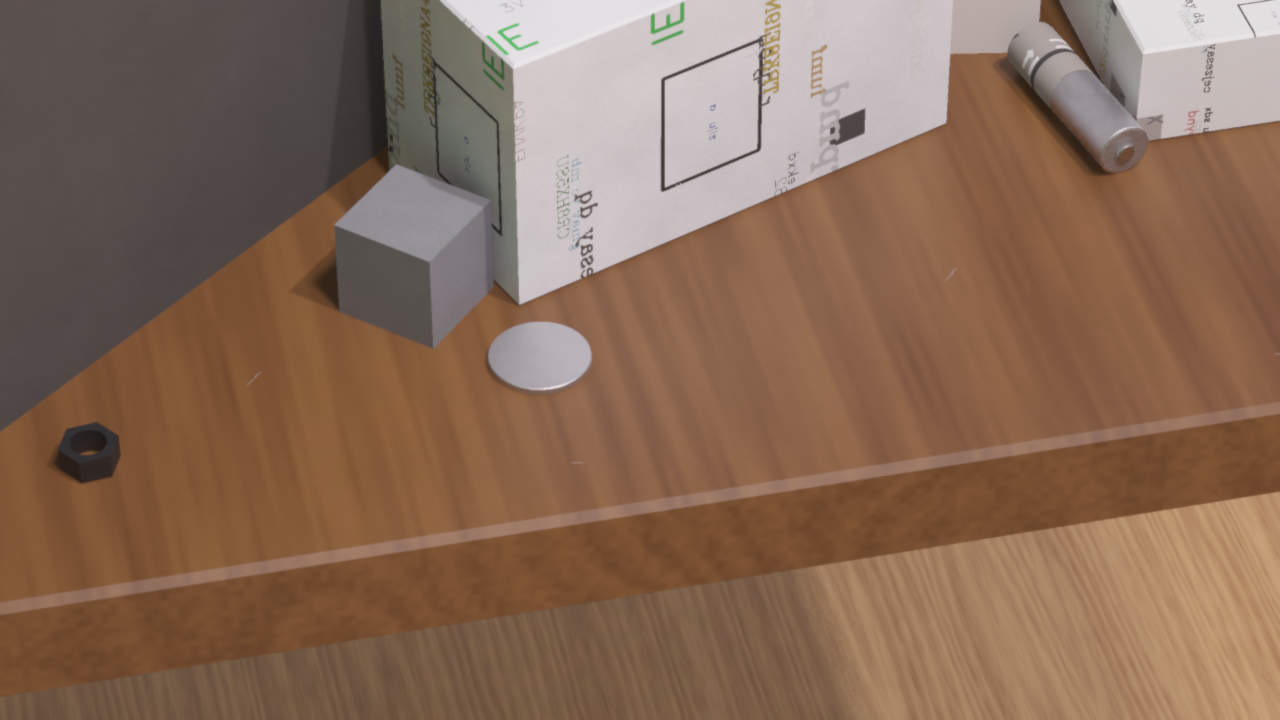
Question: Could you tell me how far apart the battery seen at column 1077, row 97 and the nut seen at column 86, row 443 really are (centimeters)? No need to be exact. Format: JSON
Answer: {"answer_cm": 27}

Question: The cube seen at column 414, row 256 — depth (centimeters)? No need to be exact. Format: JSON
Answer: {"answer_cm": 104}

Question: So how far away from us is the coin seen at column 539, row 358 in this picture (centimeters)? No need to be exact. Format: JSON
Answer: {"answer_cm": 105}

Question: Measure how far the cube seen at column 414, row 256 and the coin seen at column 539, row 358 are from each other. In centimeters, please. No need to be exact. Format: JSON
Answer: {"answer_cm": 4}

